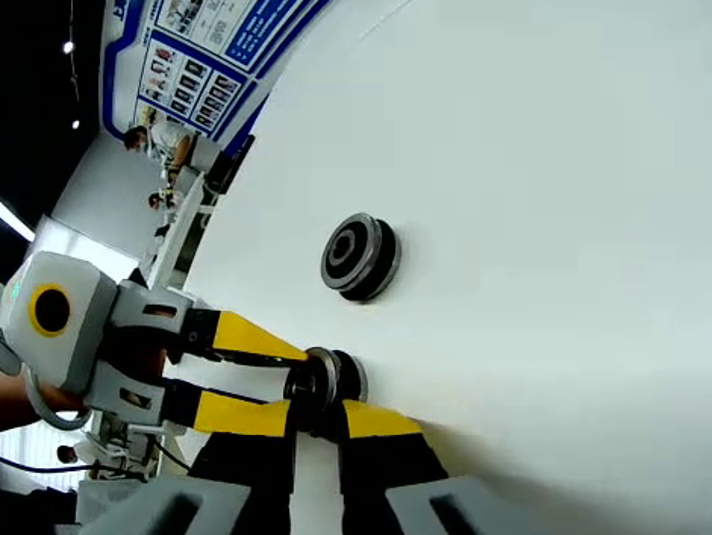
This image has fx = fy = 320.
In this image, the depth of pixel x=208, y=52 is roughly 210.9 centimetres.
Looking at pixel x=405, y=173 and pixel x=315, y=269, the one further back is pixel x=315, y=269.
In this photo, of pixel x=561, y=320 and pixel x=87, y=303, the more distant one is pixel x=87, y=303.
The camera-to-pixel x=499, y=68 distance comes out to 14.4 centimetres.
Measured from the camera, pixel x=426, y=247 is 14.5 centimetres away.
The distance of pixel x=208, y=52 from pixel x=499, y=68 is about 295.4 centimetres.
